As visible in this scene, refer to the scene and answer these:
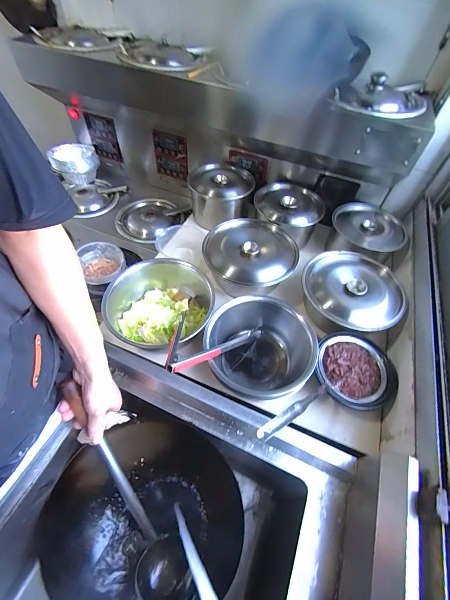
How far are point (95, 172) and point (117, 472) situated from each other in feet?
4.024

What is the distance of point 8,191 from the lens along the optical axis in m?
0.293

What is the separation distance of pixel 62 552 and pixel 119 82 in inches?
47.71

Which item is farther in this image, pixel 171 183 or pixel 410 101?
pixel 171 183

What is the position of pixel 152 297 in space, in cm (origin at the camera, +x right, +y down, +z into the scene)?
(-19.2, -0.6, 73.3)

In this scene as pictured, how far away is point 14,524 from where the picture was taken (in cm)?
49.9

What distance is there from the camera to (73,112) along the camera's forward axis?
1178 millimetres

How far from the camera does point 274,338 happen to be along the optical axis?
690mm

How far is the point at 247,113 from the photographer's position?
2.424 feet

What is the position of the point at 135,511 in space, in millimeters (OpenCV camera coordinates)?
(-179, 424, 554)

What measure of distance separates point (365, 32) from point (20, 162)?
901 millimetres

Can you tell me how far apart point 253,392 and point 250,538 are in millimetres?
397

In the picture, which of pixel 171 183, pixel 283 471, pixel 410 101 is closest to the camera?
pixel 283 471

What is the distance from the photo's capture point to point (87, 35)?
983 millimetres

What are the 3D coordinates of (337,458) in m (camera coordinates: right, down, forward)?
(0.213, 0.301, 0.524)

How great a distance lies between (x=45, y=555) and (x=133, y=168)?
1302mm

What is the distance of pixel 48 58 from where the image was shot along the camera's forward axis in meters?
0.938

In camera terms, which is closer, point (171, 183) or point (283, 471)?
point (283, 471)

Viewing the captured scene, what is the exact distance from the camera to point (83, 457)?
0.599 meters

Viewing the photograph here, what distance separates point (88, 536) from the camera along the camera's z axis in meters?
0.604

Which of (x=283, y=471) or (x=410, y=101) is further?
(x=410, y=101)

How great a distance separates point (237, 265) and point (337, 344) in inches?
12.40

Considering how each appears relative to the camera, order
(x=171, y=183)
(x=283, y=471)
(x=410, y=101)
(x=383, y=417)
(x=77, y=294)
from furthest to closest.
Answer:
(x=171, y=183) > (x=410, y=101) > (x=383, y=417) > (x=283, y=471) > (x=77, y=294)
